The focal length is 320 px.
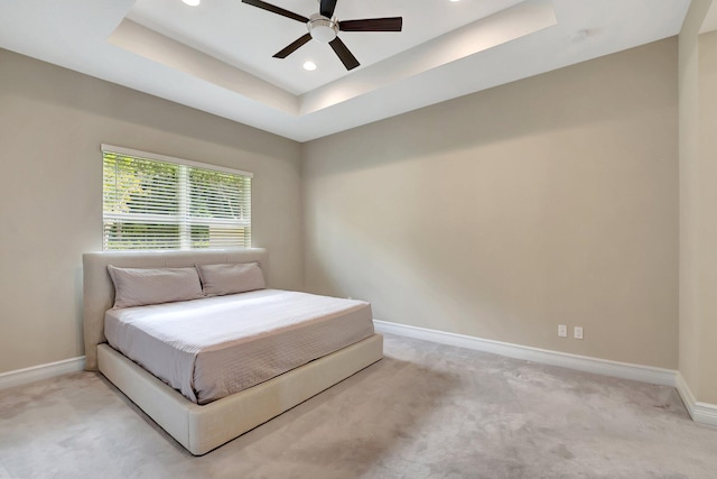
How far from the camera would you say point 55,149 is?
2.90 meters

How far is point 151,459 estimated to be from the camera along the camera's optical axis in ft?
5.69

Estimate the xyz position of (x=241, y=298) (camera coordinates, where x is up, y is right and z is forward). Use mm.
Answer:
(-647, -1276, 3436)

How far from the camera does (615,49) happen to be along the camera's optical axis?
107 inches

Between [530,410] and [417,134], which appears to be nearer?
[530,410]

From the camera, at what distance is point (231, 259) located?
13.4ft

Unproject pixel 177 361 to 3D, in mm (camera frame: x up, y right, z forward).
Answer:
(-749, -1109, 1933)

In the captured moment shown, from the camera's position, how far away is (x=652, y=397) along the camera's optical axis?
2387mm

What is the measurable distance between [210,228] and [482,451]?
3.78 m

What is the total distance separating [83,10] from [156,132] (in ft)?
4.70

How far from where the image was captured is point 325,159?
493 cm

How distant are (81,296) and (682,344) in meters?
5.23

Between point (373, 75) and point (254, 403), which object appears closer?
point (254, 403)

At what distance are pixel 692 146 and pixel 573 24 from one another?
122cm

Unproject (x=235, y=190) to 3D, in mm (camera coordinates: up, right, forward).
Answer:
(686, -1708, 4391)

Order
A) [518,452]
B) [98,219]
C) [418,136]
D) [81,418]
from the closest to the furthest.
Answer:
1. [518,452]
2. [81,418]
3. [98,219]
4. [418,136]

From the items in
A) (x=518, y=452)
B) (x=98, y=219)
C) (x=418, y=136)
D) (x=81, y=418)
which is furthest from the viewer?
(x=418, y=136)

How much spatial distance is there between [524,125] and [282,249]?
362 cm

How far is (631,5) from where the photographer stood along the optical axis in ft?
7.25

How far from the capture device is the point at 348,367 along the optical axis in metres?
2.77

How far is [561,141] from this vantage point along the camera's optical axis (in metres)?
2.99

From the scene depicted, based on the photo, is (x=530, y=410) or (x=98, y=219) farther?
(x=98, y=219)

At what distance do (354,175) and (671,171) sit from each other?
331cm
